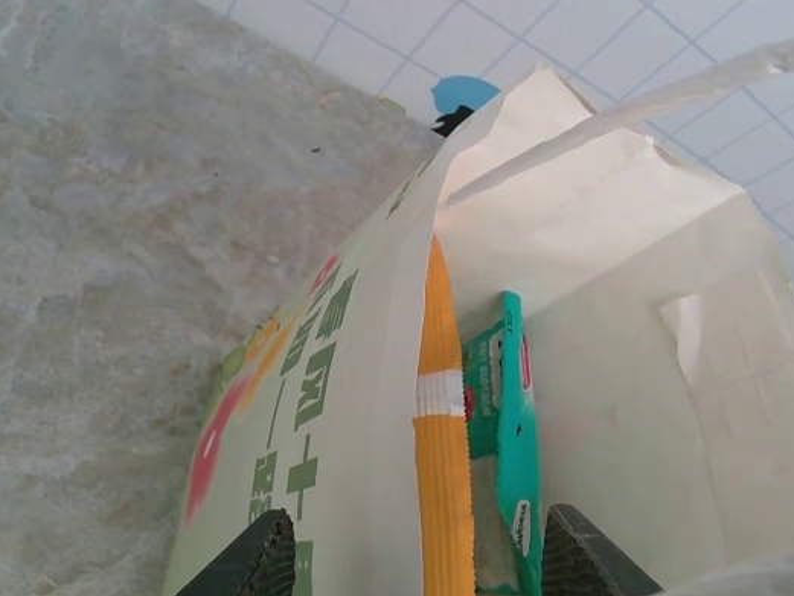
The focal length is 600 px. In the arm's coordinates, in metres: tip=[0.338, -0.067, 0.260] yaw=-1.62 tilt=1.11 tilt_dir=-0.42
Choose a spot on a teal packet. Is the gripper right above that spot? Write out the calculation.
Teal packet: at (512, 451)
Going straight down, the gripper lands at: (418, 538)
Error right in the picture ≈ 0.121 m
Error up in the picture ≈ 0.062 m
Picture right, in the arm's axes = (cos(yaw), sin(yaw)) = (cos(-1.62), sin(-1.62)) = (-0.049, -0.999)
Picture up, in the arm's axes = (-sin(yaw), cos(yaw)) = (0.999, -0.049)
Move = error right × picture right + error up × picture up = 0.121 × (-0.049, -0.999) + 0.062 × (0.999, -0.049) = (0.056, -0.124) m
New position = tip + move = (0.338, -0.067) + (0.056, -0.124) = (0.394, -0.191) m
Distance to move = √(0.056² + (-0.124)²) = 0.136 m
Lined up (within 0.02 m)? 0.136 ≥ 0.02, so no
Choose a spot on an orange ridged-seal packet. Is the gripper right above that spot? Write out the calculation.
Orange ridged-seal packet: at (444, 483)
Going straight down, the gripper lands at: (418, 538)
Error right in the picture ≈ 0.040 m
Error up in the picture ≈ 0.024 m
Picture right, in the arm's axes = (cos(yaw), sin(yaw)) = (cos(-1.62), sin(-1.62)) = (-0.049, -0.999)
Picture up, in the arm's axes = (-sin(yaw), cos(yaw)) = (0.999, -0.049)
Move = error right × picture right + error up × picture up = 0.040 × (-0.049, -0.999) + 0.024 × (0.999, -0.049) = (0.022, -0.041) m
New position = tip + move = (0.338, -0.067) + (0.022, -0.041) = (0.360, -0.108) m
Distance to move = √(0.022² + (-0.041)²) = 0.047 m
Lined up (within 0.02 m)? 0.047 ≥ 0.02, so no
